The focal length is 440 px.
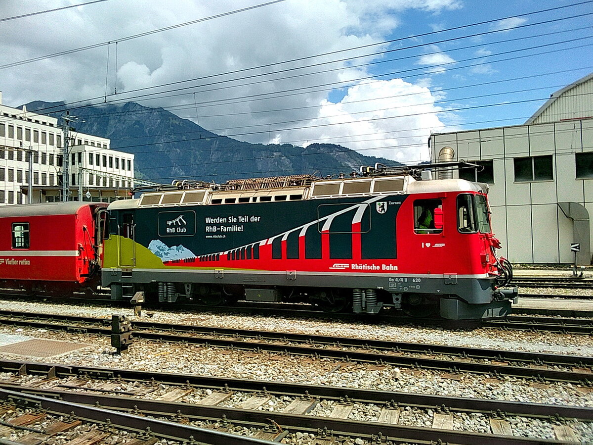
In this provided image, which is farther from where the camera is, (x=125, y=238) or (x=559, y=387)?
(x=125, y=238)

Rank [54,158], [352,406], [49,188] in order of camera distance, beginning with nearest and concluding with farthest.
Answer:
[352,406] < [49,188] < [54,158]

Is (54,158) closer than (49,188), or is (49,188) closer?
(49,188)

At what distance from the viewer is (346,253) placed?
39.3 feet

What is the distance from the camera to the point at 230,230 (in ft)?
44.7

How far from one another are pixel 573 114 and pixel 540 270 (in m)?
15.9

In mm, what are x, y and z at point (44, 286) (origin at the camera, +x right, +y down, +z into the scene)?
(-9974, 2525, 17609)

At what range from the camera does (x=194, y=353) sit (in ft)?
31.1

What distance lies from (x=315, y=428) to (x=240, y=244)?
835 centimetres

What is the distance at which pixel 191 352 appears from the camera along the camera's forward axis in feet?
31.3

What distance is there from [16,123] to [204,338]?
237ft

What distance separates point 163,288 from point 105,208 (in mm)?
4946

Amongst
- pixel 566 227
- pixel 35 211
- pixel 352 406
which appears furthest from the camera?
pixel 566 227

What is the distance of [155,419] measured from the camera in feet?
19.6

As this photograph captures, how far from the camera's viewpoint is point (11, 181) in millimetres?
64562

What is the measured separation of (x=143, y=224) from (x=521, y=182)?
76.0 feet

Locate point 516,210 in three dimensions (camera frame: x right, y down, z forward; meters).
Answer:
(13.70, -0.74, 27.73)

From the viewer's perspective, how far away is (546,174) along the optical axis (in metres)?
27.2

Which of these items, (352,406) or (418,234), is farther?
(418,234)

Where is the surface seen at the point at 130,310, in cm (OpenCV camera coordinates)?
(-561, 297, 1501)

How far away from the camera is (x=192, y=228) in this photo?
14.1m

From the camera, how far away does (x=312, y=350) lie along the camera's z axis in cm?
900

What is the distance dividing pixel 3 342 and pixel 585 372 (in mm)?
12517
